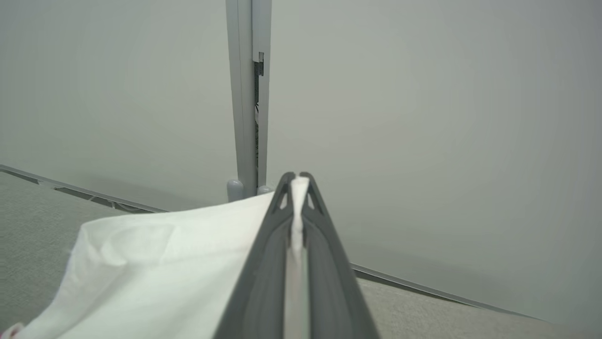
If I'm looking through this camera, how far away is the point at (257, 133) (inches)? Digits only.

16.6

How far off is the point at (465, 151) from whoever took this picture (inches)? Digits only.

13.5

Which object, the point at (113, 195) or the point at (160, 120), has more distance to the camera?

point at (113, 195)

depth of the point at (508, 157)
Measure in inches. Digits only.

12.9

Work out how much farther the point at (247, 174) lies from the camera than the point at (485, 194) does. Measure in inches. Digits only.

4.6

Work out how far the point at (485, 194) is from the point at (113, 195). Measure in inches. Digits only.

33.5

